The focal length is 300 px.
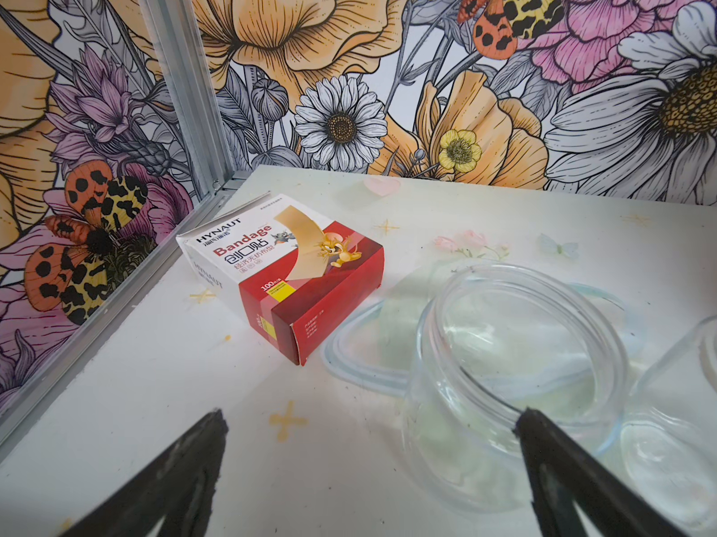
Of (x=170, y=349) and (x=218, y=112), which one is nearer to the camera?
(x=170, y=349)

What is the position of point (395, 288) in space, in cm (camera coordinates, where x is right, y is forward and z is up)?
(3.4, 27.2, -1.7)

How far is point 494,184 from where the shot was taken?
424 mm

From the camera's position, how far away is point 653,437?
18.1 centimetres

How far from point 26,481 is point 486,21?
0.49m

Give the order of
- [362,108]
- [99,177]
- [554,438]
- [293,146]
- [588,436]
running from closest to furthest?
[554,438] < [588,436] < [99,177] < [362,108] < [293,146]

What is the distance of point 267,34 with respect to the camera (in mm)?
347

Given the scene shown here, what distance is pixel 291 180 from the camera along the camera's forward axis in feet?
1.38

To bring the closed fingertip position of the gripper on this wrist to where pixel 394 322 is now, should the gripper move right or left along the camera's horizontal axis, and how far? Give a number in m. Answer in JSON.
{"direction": "right", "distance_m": 0.024}

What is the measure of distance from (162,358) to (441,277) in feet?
0.76

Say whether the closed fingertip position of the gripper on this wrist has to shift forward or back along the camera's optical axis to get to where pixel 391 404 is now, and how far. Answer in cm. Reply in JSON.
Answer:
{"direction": "forward", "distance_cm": 10.2}

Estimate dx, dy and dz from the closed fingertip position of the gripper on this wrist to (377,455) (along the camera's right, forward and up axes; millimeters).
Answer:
(6, 82, -54)

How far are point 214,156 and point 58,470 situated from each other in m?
0.34

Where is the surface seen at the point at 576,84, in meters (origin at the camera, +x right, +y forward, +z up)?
(0.256, 0.332, 0.201)

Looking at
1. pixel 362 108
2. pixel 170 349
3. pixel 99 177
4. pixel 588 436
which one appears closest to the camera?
pixel 588 436

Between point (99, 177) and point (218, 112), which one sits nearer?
point (99, 177)

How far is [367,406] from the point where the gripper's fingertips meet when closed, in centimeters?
10.8

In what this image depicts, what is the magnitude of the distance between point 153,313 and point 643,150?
22.73 inches

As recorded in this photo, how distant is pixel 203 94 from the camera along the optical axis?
374mm

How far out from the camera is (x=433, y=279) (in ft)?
0.92

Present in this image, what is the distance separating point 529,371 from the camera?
0.21 meters

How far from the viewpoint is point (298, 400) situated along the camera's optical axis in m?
0.20

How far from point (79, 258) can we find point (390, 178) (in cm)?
34.0

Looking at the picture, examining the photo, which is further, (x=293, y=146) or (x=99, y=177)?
(x=293, y=146)

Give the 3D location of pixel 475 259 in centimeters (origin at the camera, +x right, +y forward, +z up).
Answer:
(11.9, 30.1, 0.9)

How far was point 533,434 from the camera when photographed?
0.09 meters

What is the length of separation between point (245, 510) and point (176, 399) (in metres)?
0.08
